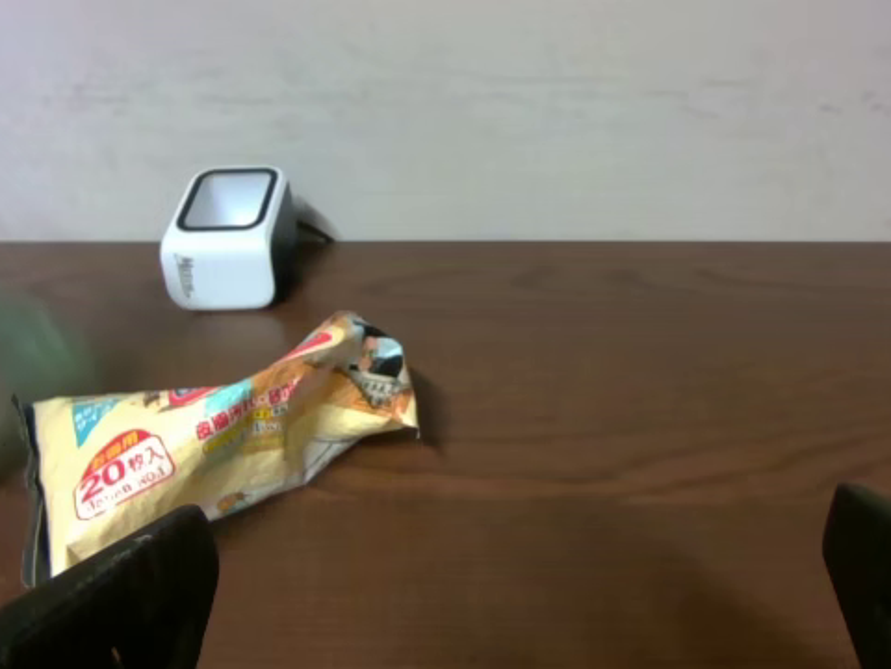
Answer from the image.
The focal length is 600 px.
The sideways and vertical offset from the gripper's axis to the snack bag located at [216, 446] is 0.13 metres left and 0.09 metres down.
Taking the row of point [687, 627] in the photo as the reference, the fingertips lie above it.
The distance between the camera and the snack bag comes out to 0.28 metres.
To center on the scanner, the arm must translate left.
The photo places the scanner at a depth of 0.46 metres.
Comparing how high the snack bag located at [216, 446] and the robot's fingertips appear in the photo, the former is higher.
